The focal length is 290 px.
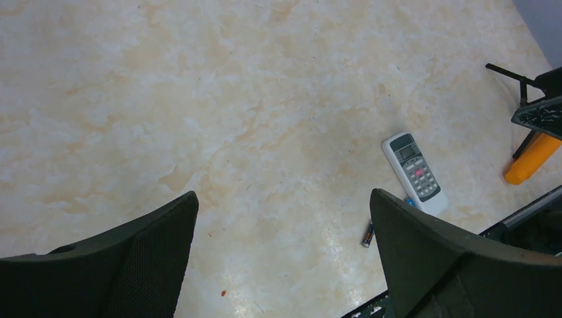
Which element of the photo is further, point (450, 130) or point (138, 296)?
point (450, 130)

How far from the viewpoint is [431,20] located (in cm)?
54.7

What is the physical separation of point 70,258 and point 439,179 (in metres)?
0.496

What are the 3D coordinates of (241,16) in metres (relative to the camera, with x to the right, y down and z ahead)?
(-0.068, -0.220, 0.441)

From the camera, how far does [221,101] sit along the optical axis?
40.0cm

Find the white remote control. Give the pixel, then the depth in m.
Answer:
[415, 173], 0.430 m

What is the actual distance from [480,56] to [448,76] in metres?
0.103

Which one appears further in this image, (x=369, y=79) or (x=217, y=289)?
(x=369, y=79)

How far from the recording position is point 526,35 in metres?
0.609

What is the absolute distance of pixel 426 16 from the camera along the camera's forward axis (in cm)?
54.7

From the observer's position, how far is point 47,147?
0.332m

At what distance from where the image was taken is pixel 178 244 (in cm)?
11.8

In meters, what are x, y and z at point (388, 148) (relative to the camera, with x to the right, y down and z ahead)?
(0.156, -0.016, 0.434)

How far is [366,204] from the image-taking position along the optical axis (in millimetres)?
417

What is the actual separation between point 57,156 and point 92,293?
0.350 meters

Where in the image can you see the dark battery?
(368, 234)

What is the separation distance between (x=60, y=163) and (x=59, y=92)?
0.300 feet

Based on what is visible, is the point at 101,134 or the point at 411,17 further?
the point at 411,17

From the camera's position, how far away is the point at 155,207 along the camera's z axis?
34.6 centimetres
